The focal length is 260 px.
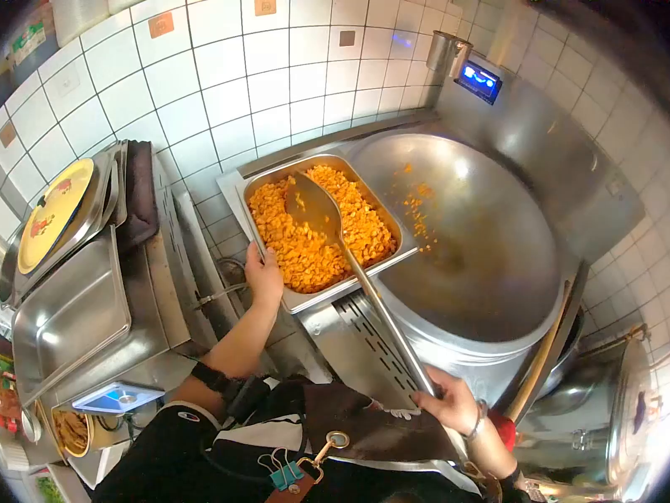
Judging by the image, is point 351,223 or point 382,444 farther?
point 351,223

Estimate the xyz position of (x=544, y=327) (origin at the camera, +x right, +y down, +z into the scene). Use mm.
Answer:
(639, 220, 560)

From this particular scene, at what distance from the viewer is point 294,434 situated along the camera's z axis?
0.618 feet

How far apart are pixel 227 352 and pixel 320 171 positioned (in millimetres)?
425

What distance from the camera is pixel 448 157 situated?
947mm

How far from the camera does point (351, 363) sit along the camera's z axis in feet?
1.787

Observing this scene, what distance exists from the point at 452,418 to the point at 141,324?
1.394ft

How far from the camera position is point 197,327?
1.184ft

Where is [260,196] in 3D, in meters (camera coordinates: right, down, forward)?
(-0.165, -0.124, 0.545)

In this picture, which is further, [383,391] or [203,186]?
[203,186]

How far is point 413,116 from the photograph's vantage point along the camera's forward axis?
3.766ft

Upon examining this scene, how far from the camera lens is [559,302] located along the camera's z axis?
0.603 metres

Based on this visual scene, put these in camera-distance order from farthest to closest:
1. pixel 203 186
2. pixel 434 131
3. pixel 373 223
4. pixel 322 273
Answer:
1. pixel 434 131
2. pixel 203 186
3. pixel 373 223
4. pixel 322 273

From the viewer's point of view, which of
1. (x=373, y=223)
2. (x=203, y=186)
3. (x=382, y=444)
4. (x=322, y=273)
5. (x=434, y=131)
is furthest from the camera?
(x=434, y=131)

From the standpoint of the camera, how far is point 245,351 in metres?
0.318

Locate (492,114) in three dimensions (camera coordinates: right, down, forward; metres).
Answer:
(0.902, -0.797, 1.111)

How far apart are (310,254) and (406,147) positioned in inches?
27.67

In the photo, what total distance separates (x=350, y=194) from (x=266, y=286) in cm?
26.4

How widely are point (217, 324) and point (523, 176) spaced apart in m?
1.476

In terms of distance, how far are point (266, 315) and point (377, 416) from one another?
21.3 cm

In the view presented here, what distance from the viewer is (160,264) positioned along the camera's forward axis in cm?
30.4

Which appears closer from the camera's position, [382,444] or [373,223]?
[382,444]

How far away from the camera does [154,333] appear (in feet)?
0.829
